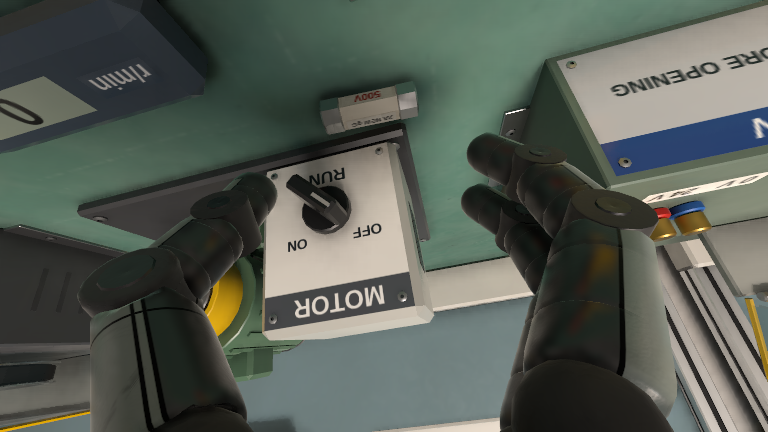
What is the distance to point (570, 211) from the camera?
0.241 feet

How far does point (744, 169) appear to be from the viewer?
148 mm

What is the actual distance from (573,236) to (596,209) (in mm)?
11

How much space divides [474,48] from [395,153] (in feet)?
0.253

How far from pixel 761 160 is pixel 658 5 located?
0.093m

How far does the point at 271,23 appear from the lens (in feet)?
0.460

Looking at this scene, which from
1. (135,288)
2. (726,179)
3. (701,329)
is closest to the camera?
(135,288)

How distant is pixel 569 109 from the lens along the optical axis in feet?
0.544

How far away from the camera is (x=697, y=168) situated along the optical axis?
0.461 ft

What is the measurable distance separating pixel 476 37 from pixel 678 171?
119 mm

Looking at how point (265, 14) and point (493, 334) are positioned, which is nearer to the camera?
point (265, 14)

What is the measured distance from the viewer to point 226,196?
104 mm

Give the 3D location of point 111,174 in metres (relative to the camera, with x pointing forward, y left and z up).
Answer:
(0.224, 0.203, 0.031)

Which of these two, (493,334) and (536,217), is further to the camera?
(493,334)

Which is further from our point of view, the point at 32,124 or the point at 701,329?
the point at 701,329

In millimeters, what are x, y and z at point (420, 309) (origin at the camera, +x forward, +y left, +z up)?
(166, -20, -52)

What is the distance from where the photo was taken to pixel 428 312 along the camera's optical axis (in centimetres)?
20.1

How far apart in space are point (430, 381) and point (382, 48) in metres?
0.646

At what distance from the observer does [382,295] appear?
0.169 m

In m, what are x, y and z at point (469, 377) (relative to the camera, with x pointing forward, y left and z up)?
(0.614, -0.175, -0.331)

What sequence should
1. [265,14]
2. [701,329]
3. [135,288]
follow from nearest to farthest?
[135,288]
[265,14]
[701,329]

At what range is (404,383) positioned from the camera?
635 mm

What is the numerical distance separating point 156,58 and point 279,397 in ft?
2.445
